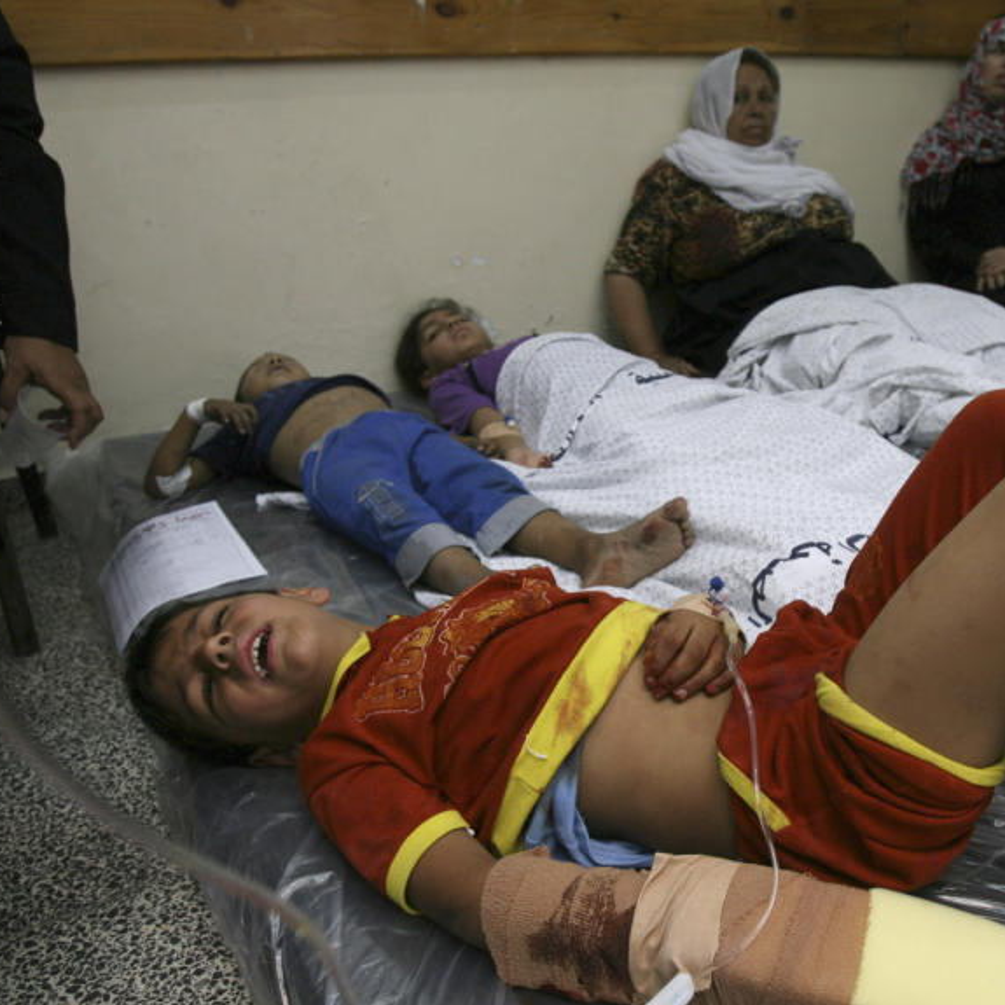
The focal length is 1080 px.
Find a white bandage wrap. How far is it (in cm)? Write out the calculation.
Pixel: (682, 935)
Edge pixels: (483, 911), (857, 967)
Size in the image = sqrt((857 - 483)^2 + (967 - 911)^2) = 378 px
Real size ≈ 25.3 cm
Depth = focal length * real size / size in the image = 1080 * 25.3 / 378 = 72.3 cm
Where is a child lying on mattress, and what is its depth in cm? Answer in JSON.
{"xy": [825, 722], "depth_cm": 76.3}
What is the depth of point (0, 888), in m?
1.00
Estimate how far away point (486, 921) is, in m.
0.74
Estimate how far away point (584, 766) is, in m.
0.85
